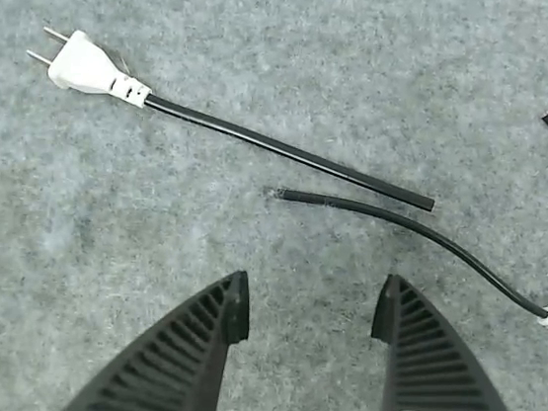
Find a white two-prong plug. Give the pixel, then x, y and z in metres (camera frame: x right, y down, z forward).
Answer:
[82,66], at (-0.080, -0.058, 0.188)

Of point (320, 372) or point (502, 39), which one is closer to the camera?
point (320, 372)

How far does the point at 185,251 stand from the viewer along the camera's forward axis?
0.591ft

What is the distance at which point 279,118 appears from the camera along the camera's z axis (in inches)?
7.86

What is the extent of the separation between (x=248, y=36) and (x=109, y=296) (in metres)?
0.13

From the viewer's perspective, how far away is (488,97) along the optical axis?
0.21 m

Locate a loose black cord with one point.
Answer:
(414, 225)

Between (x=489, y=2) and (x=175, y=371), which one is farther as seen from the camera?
(x=489, y=2)

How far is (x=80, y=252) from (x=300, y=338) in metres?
0.09

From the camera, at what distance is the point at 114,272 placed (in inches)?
6.93

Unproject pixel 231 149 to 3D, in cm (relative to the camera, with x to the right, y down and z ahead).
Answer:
(-1.8, -2.4, 19.4)

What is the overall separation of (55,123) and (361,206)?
0.14 metres

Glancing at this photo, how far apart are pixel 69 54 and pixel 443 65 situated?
0.17 metres

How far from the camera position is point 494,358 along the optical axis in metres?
0.17

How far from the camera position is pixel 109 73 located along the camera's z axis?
0.624 ft

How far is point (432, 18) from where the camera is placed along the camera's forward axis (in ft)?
0.72

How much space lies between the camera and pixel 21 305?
0.17m

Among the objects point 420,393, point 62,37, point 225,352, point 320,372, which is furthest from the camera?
point 62,37

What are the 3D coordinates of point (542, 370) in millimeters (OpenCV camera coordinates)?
(105, 65, 175)
